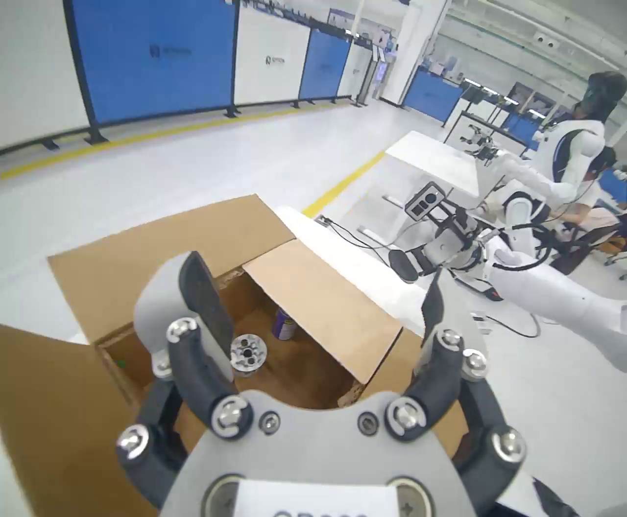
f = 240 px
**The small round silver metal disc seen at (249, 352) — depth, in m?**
~0.397 m.

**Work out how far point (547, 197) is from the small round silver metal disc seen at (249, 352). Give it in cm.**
~158.0 cm.

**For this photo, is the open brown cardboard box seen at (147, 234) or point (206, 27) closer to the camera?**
The open brown cardboard box seen at (147, 234).

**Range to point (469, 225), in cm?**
~31.8 cm.

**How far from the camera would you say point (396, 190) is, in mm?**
~2608 mm.

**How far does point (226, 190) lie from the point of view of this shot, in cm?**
~181.9 cm.

